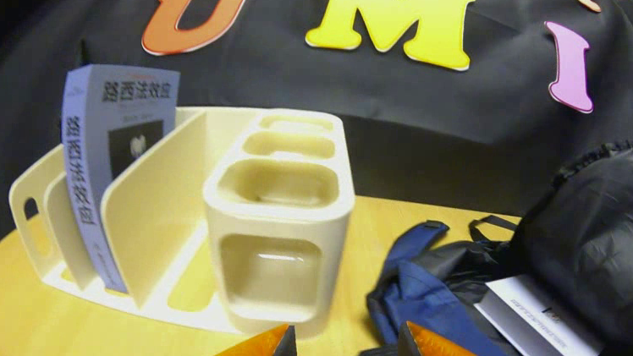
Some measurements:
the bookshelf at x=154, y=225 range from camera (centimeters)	24.1
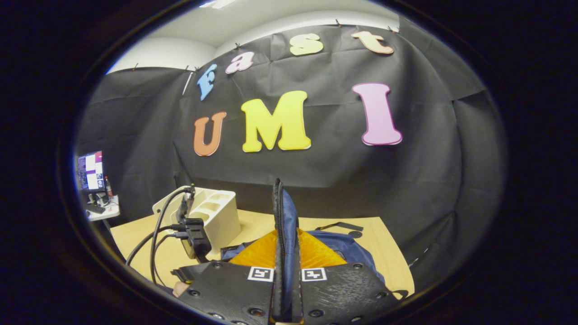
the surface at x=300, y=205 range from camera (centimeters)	66.3
